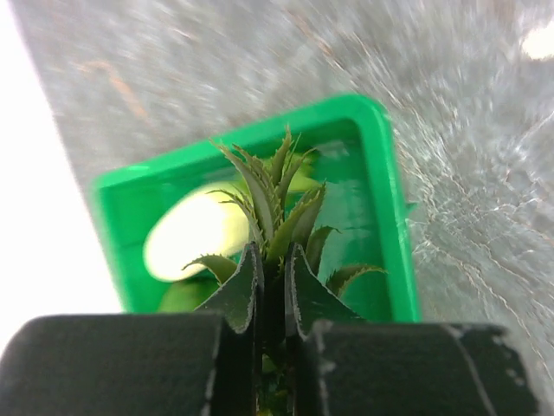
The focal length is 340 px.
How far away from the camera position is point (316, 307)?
0.081 m

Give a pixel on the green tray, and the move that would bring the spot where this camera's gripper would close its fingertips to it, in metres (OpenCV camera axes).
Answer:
[384,191], offset (0.048, -0.027, 0.003)

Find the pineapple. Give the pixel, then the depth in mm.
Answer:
(271, 200), 144 mm

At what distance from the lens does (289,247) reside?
13.6 cm

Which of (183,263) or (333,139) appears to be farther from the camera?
(183,263)

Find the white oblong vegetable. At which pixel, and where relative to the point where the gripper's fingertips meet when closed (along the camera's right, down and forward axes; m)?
[191, 237], offset (-0.061, 0.001, 0.087)

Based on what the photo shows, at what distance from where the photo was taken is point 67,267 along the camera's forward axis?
399 millimetres

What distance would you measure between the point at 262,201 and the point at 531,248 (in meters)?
0.147

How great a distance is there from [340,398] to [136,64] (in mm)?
349

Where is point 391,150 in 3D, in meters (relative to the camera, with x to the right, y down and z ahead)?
(0.049, -0.026, 0.152)

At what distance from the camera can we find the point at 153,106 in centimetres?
31.0

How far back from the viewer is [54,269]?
1.272ft

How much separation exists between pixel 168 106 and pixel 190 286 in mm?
159

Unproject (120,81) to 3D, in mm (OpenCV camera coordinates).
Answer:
(-157, -125, 328)

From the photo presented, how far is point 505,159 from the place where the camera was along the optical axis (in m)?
0.176

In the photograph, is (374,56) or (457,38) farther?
(374,56)

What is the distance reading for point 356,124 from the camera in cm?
15.5

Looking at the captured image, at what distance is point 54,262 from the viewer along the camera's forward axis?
1.279 ft

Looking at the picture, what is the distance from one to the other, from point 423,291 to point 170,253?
0.179 meters

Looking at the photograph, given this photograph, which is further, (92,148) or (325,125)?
(92,148)
